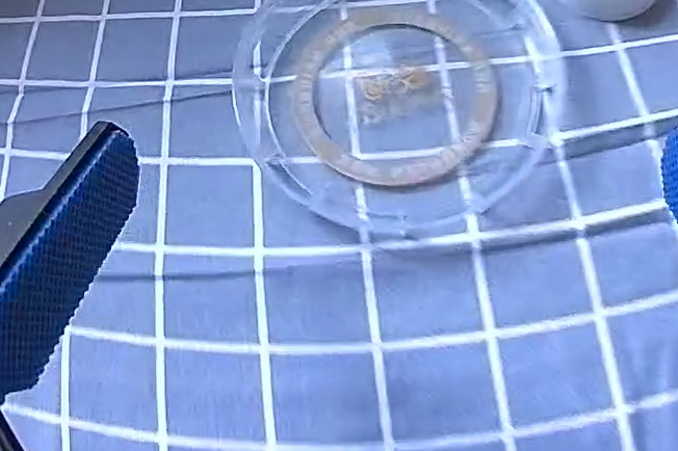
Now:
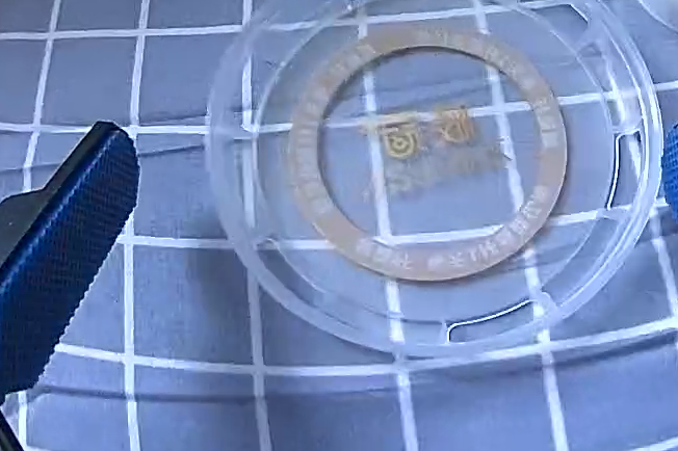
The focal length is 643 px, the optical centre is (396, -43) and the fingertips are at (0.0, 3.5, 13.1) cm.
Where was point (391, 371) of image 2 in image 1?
[358, 250]
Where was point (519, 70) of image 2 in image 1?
[461, 40]
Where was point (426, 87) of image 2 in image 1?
[392, 51]
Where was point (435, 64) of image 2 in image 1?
[399, 36]
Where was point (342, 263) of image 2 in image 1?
[328, 172]
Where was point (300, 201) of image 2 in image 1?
[299, 129]
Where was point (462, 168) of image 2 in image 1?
[418, 107]
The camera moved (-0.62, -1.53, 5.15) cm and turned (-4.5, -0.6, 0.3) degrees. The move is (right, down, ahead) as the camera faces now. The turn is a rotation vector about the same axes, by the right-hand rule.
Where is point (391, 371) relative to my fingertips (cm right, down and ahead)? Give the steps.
Match in image 1: (358, 250)
Lens distortion: too large to triangulate
Depth by eye: about 10.0 cm
Right of the camera: about -0.1 cm
Down from the camera: about 7.6 cm
From the fingertips = (right, down, depth) - fingertips = (-0.1, 7.6, 10.0) - (0.0, 3.5, 13.1) = (-0.1, 4.1, -3.1) cm
Would closing now pinch that exact spot? no
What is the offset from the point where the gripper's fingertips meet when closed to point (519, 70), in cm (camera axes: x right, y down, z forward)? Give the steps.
Match in image 1: (461, 40)
Lens distortion: small
Without the rotation = (461, 40) rotated by (4.5, 0.6, -0.3) degrees = (468, -11)
Parallax in y = -11 - 70 = -81 px
Pixels from centre = -11 - (-43) = 32 px
Depth = (focal length * move down - pixels from centre * move ahead) / parallax = (643 * (-1.53) - 32 * 5.15) / (-81) = (-983.79 - 164.8) / (-81) = -1148.59 / (-81) = 14.2 cm
Right of the camera = (x - centre x) * depth / focal length = (519 - 396) * 14.2 / 643 = 2.7 cm
Down from the camera = (y - centre y) * depth / focal length = (70 - (-43)) * 14.2 / 643 = 2.5 cm
From the fingertips = (right, down, depth) - fingertips = (2.7, 2.5, 14.2) - (0.0, 3.5, 13.1) = (2.7, -1.0, 1.1) cm
Would closing now pinch that exact spot? maybe
